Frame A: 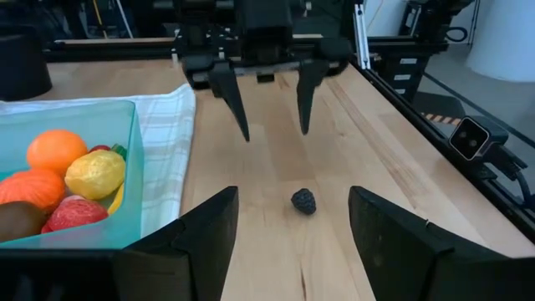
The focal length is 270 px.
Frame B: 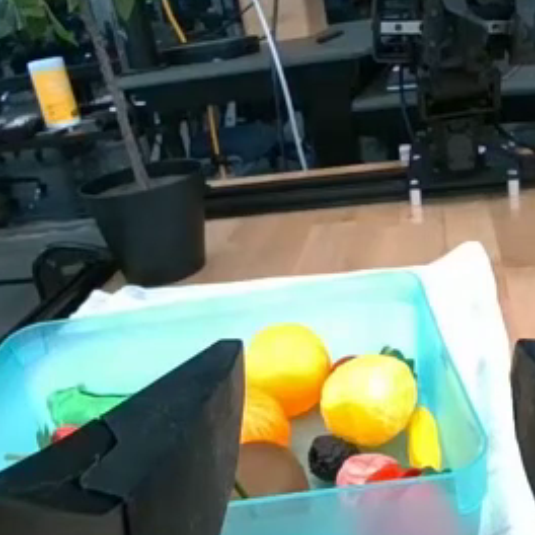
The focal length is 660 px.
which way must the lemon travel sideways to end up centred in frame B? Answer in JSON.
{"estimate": "left"}
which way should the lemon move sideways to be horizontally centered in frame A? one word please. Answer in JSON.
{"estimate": "right"}
